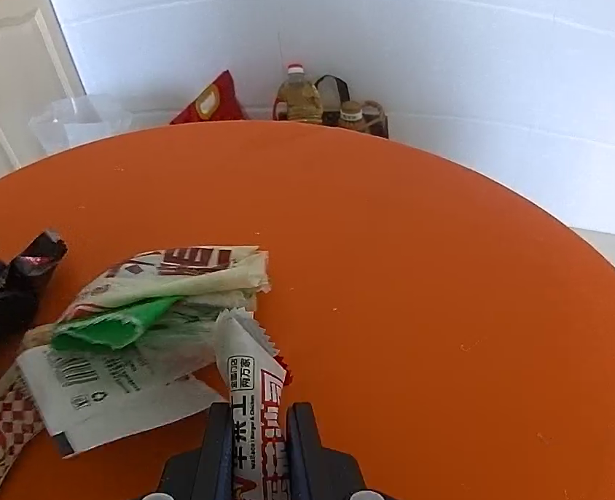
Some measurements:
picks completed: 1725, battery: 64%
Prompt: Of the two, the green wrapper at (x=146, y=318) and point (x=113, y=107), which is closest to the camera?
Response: The green wrapper at (x=146, y=318), by the look of it.

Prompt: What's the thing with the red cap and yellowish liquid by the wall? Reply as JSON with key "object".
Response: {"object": "bottle"}

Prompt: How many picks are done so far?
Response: 1725 picks have been completed.

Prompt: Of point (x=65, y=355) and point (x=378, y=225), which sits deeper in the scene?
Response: Point (x=378, y=225), I'd say.

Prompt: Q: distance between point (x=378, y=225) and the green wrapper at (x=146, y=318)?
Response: The distance is about 10.6 cm.

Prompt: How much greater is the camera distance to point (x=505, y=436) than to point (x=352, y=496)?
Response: Depth difference is 5.4 cm.

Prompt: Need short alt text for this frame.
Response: Gripper holding a wrapper over an orange table

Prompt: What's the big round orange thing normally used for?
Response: It's a table, used for putting things on or eating at.

